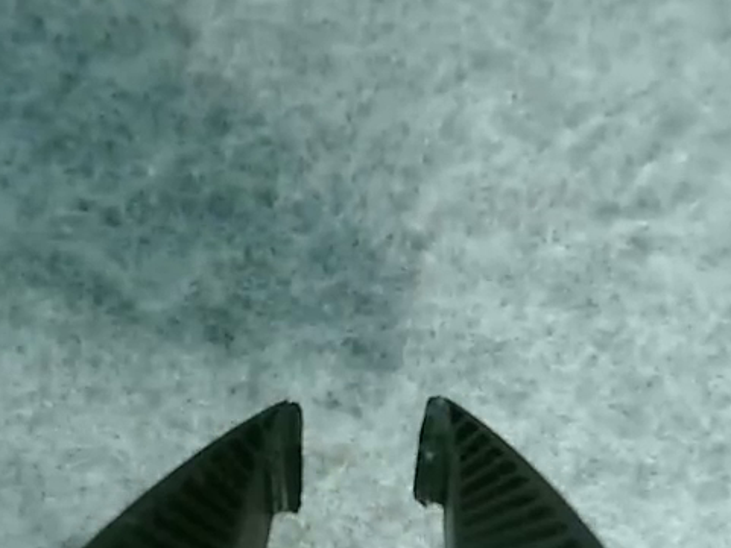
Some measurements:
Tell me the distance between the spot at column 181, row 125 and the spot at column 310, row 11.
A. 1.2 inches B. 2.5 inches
A. 1.2 inches
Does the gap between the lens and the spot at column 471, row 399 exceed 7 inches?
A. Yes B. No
B. No
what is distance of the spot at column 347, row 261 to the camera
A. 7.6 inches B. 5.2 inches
B. 5.2 inches
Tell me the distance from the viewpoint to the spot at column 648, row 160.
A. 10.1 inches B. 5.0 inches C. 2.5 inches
B. 5.0 inches
